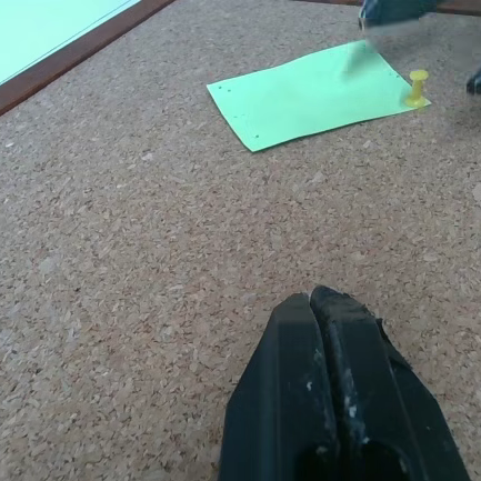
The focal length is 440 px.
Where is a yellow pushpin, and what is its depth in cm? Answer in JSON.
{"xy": [416, 100], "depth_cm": 17.0}
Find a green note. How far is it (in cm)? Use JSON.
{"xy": [334, 88], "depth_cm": 17.9}
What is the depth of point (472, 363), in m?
0.098
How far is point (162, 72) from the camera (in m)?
0.198
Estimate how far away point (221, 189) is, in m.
0.142
